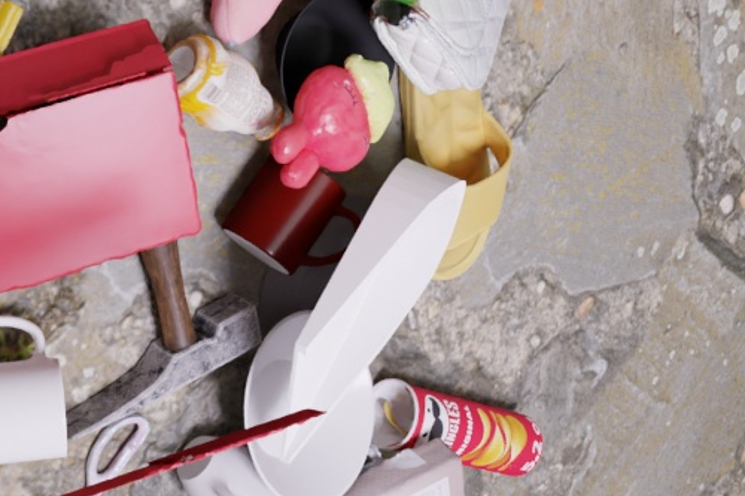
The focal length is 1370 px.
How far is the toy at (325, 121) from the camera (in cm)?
109.4
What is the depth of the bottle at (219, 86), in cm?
107.5
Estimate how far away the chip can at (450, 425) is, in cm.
138.8
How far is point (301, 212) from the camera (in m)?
1.105
